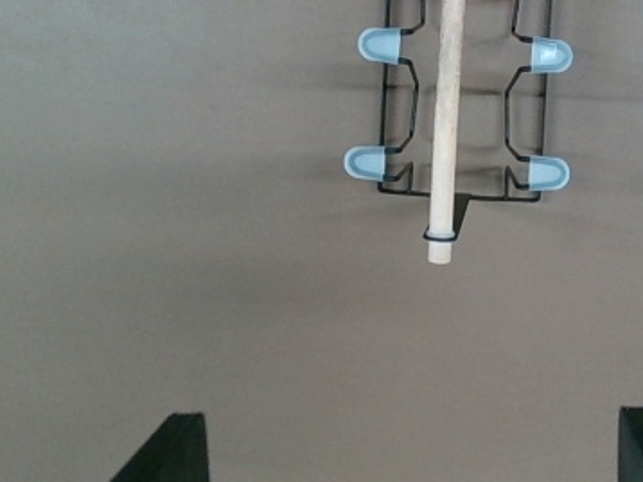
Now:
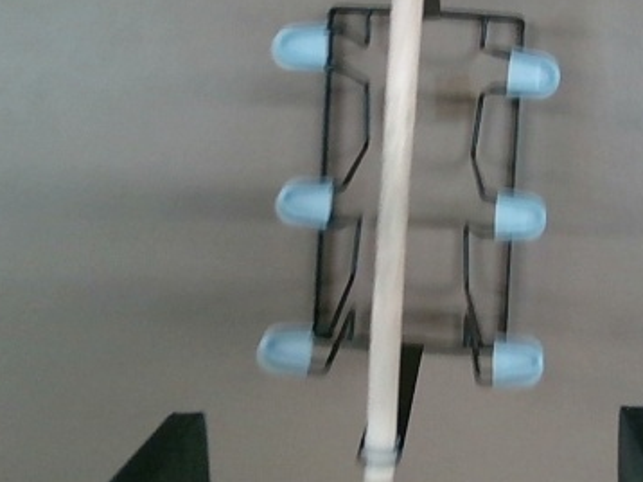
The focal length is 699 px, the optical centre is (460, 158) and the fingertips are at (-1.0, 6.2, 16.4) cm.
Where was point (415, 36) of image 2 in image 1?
out of view
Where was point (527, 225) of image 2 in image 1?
[558, 59]
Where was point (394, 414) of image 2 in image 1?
[451, 207]
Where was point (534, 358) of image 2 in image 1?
[562, 169]
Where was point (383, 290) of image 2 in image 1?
[443, 104]
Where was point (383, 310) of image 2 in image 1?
[443, 119]
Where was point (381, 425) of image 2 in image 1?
[441, 209]
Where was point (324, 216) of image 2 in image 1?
[395, 54]
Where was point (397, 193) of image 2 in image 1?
[455, 28]
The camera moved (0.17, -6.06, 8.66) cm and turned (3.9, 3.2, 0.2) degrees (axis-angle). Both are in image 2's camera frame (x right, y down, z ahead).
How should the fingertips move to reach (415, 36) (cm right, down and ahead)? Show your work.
Match in image 1: out of view, so can't triangulate
Estimated depth ≈ 29.6 cm
Right of the camera = (x - centre x) * depth / focal length = (415 - 460) * 29.6 / 699 = -1.9 cm
Down from the camera = (y - centre y) * depth / focal length = (36 - 158) * 29.6 / 699 = -5.2 cm
Offset = (right, down, depth) - fingertips = (-1.9, -5.2, 29.6) - (-1.0, 6.2, 16.4) = (-0.9, -11.4, 13.2) cm
Would closing now pinch that exact spot? no
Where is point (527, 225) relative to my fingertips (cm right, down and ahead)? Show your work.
Match in image 1: (558, 59)
Lens distortion: small
Corrected for the turn = (558, 59) rotated by (-3.9, -3.2, -0.2) degrees = (518, 107)
Disparity in y = 107 - 225 = -118 px
Pixels from centre = 107 - 158 = -51 px
Depth = (focal length * move down - pixels from centre * move ahead) / disparity = (699 * (-6.06) - (-51) * 8.66) / (-118) = (-4235.94 - (-441.66)) / (-118) = -3794.28 / (-118) = 32.2 cm
Right of the camera = (x - centre x) * depth / focal length = (527 - 460) * 32.2 / 699 = 3.1 cm
Down from the camera = (y - centre y) * depth / focal length = (225 - 158) * 32.2 / 699 = 3.1 cm
Offset = (right, down, depth) - fingertips = (3.1, 3.1, 32.2) - (-1.0, 6.2, 16.4) = (4.1, -3.1, 15.8) cm
Would closing now pinch that exact spot? no
